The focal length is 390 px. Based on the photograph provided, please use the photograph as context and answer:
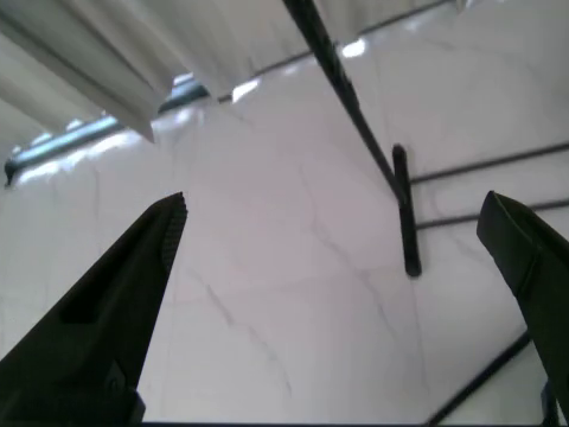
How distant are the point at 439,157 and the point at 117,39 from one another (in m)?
1.19

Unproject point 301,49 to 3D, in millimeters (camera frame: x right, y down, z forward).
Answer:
(68, -634, 1480)

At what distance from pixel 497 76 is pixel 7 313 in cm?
218.6

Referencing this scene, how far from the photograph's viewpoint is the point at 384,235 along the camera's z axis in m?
1.09

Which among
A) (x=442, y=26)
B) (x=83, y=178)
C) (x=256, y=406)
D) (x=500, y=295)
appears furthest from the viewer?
(x=83, y=178)

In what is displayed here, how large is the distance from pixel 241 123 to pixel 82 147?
95.3 cm

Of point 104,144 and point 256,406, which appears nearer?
point 256,406

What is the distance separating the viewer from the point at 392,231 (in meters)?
1.09

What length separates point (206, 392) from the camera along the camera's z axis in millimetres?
1153

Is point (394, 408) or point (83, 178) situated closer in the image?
point (394, 408)

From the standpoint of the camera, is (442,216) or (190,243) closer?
(442,216)

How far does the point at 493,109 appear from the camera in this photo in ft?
3.58

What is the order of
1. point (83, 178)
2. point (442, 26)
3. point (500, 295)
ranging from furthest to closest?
1. point (83, 178)
2. point (442, 26)
3. point (500, 295)

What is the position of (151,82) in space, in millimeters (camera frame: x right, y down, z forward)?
(-543, -537, 1596)

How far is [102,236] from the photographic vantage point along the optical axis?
1.68 metres

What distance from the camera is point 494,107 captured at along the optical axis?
43.07 inches

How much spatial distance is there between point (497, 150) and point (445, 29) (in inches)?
20.45

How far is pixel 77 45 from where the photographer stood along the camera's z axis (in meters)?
1.39

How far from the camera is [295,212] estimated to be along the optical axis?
1269 mm

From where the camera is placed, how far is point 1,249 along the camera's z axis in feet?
6.55

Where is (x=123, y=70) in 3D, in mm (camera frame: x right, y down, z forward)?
(-624, -557, 1522)

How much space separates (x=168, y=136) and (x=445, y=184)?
3.912 feet

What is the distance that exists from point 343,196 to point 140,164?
1.00m
